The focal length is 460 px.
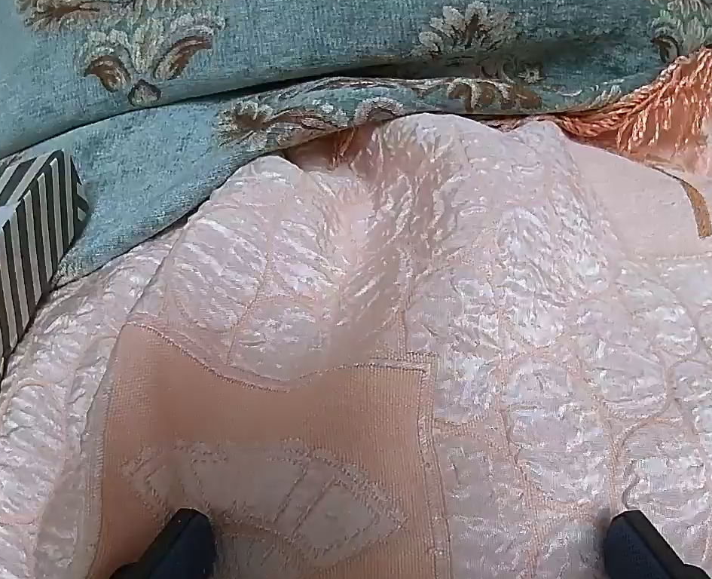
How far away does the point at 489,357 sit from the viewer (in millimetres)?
116

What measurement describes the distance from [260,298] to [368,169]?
0.068 metres

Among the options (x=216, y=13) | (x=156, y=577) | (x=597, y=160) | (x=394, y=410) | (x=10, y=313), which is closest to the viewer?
(x=156, y=577)

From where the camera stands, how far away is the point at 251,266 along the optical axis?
140 millimetres

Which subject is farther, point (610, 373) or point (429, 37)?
point (429, 37)

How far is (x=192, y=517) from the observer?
8.8cm

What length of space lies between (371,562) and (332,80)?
0.650 ft

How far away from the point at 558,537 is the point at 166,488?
0.094 meters

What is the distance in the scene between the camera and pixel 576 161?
0.169m

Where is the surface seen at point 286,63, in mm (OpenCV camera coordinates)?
(-37, -116, 215)

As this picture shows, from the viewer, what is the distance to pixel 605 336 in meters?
0.123

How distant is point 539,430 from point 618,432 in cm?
2.3

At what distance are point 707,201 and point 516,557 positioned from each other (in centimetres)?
17.8

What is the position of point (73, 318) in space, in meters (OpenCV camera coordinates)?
(-0.104, 0.005, 0.149)

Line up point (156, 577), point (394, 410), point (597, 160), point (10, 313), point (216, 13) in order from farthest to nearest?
1. point (216, 13)
2. point (597, 160)
3. point (10, 313)
4. point (394, 410)
5. point (156, 577)

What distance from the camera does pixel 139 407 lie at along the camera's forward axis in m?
0.105

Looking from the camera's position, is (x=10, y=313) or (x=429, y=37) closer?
(x=10, y=313)

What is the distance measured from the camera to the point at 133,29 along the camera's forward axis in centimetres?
19.9

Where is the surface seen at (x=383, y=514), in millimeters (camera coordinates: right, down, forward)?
(5, 50, 94)

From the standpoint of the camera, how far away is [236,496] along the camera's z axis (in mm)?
99

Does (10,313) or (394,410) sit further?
(10,313)

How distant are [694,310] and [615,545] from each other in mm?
93

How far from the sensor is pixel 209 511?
0.317ft
